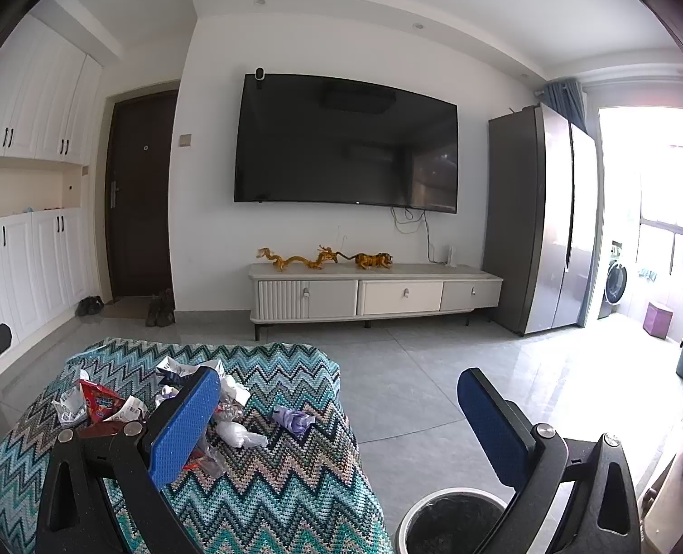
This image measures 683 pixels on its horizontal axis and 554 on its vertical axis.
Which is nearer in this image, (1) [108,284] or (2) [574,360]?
(2) [574,360]

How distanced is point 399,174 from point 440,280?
0.778 meters

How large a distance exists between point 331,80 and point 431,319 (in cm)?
188.7

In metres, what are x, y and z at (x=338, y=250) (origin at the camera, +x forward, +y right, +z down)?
(1.890, -0.023, -0.178)

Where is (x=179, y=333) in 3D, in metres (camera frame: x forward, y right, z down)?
(1.574, -1.055, 0.362)

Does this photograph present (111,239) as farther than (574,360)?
Yes

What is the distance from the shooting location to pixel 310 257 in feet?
6.087

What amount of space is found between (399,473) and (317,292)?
110.2 centimetres

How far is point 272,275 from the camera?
5.109 ft

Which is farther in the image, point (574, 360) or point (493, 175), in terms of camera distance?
point (493, 175)

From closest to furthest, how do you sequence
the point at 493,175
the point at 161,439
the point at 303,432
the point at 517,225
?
the point at 161,439
the point at 303,432
the point at 517,225
the point at 493,175

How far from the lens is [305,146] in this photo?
5.354ft

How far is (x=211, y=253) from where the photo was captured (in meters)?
1.709

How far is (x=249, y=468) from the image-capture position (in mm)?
281

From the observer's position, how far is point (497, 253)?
2022 mm

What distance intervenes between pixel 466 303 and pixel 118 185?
10.574 ft

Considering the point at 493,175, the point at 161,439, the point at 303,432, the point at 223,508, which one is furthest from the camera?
the point at 493,175

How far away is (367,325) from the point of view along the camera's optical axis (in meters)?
1.893

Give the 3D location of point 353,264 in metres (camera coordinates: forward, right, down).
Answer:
(1.862, 0.080, -0.084)

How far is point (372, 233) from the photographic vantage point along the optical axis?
6.311ft

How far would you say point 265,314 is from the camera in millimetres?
1584

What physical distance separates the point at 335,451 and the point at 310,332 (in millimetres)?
1453

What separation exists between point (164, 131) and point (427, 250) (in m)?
2.532
